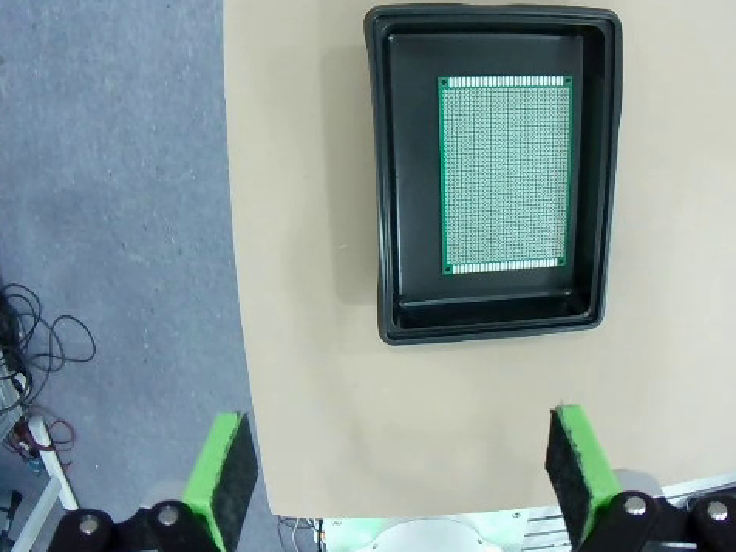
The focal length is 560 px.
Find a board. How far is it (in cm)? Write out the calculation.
Pixel: (507, 175)
Edges: (505, 76), (509, 269)
Size in pixels = sqrt((509 - 505)^2 + (269 - 76)^2) = 193 px
Physical size ≈ 11.9 cm
Depth = focal length * physical size / size in pixels = 560 * 11.9 / 193 = 34.5 cm
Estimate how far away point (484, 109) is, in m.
0.31
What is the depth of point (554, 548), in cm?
63.1
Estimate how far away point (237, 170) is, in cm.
31.6
